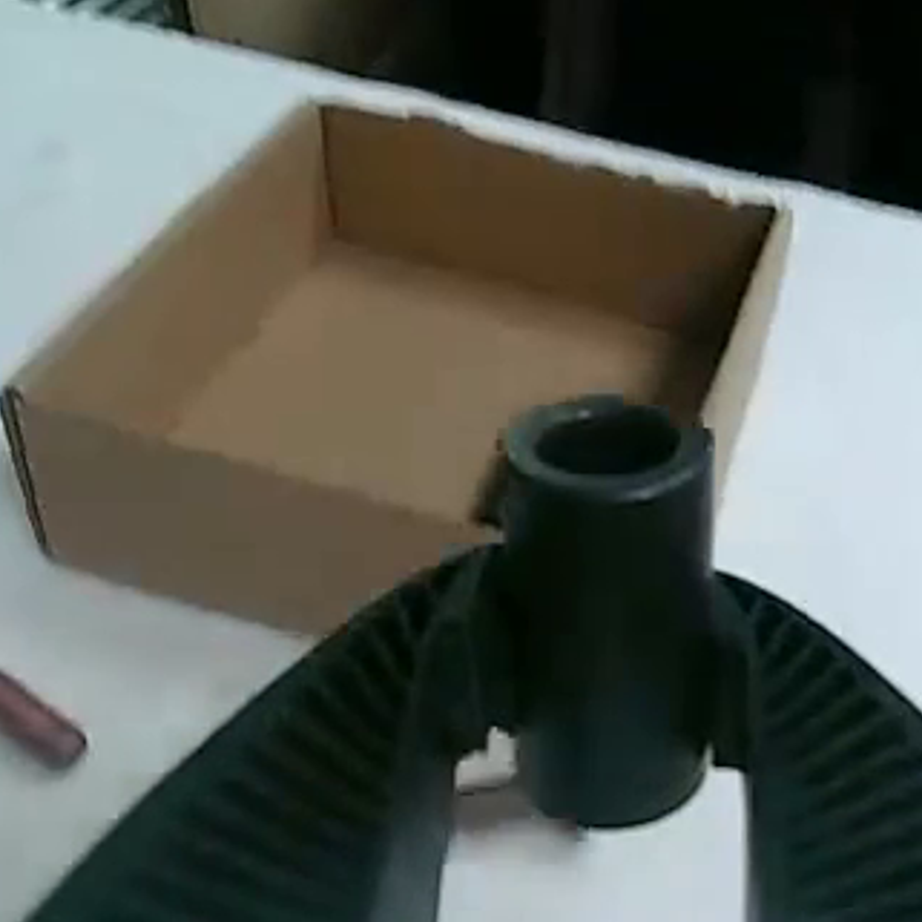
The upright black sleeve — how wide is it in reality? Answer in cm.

2.2

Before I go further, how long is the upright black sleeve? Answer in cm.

4.5

